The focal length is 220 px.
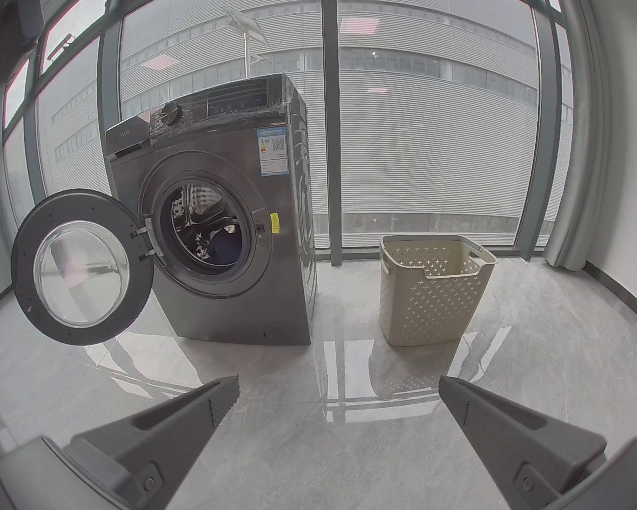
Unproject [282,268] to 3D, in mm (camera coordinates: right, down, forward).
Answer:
(-103, 38, 608)

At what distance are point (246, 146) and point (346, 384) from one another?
2.383 feet

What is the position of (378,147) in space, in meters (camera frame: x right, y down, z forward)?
(0.321, -0.601, 1.098)

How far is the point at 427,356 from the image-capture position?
667 millimetres

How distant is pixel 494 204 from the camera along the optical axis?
120.9cm

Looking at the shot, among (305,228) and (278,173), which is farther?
(305,228)

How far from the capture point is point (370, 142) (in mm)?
1088

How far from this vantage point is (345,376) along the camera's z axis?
2.082 feet

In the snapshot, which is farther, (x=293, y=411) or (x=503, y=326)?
(x=503, y=326)

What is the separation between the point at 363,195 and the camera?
123.4 centimetres

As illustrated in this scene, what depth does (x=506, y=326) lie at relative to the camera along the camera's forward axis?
2.347ft

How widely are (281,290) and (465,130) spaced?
4.390ft

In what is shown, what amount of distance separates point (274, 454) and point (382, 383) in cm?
38.4

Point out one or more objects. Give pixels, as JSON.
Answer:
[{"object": "machine", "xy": [217, 218]}]

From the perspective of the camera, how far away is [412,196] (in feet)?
4.024

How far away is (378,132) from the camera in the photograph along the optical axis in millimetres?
1059

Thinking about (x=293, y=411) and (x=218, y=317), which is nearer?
(x=293, y=411)

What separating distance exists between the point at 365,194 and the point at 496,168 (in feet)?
3.018
